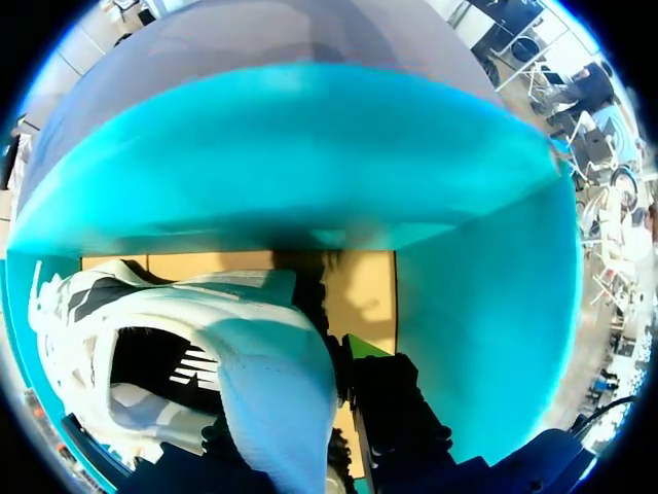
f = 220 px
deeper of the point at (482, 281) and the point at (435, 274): the point at (435, 274)
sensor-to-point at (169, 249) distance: 13.2 centimeters
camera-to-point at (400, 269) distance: 15.3 centimeters
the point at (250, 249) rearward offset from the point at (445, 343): 5.4 centimeters
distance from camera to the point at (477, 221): 7.1 centimeters
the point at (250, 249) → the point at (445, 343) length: 13.6 centimeters
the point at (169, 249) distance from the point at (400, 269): 17.4 centimeters
